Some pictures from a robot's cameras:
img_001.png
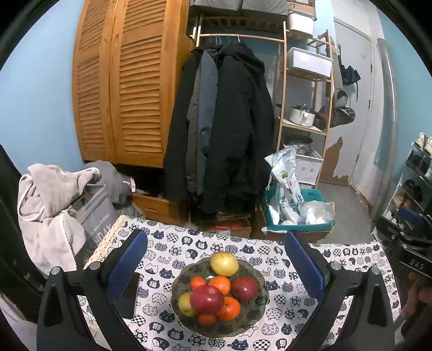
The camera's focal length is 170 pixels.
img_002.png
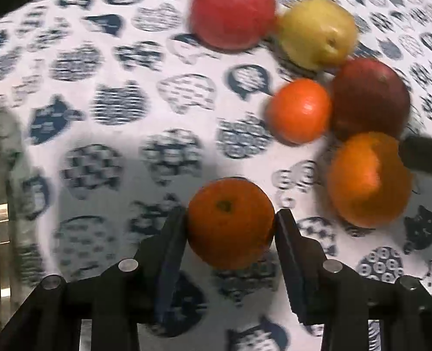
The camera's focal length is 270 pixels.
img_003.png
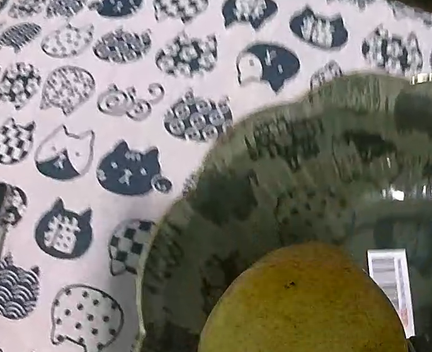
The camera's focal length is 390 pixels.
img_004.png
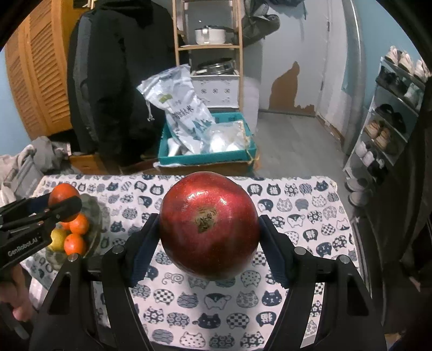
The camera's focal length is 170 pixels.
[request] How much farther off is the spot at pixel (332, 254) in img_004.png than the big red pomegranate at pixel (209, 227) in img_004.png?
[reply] That's about 190 mm.
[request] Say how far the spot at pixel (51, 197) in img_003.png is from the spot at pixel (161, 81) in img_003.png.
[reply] ~99 mm
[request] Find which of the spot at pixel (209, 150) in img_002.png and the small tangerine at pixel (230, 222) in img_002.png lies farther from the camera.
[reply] The spot at pixel (209, 150) in img_002.png sits farther back.
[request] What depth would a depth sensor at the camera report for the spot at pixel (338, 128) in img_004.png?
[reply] Somewhere near 1239 mm.
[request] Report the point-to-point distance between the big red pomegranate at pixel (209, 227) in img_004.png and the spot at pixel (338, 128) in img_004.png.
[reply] They're about 1804 mm apart.
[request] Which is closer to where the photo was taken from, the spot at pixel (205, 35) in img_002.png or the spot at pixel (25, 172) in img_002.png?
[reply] The spot at pixel (25, 172) in img_002.png is closer to the camera.
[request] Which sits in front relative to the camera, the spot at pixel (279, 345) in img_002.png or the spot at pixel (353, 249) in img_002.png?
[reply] Closer: the spot at pixel (279, 345) in img_002.png
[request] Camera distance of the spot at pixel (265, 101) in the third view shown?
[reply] That's 231 mm.
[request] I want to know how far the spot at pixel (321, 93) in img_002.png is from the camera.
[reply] Close to 165 mm.
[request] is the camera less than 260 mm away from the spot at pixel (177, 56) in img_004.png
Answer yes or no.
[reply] no
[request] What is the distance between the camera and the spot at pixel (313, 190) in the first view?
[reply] Maybe 830 mm.
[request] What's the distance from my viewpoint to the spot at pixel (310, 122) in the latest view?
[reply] Looks like 1440 mm.
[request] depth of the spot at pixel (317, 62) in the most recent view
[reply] 1093 mm.
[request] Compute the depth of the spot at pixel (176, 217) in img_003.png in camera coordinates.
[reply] Looks like 167 mm.
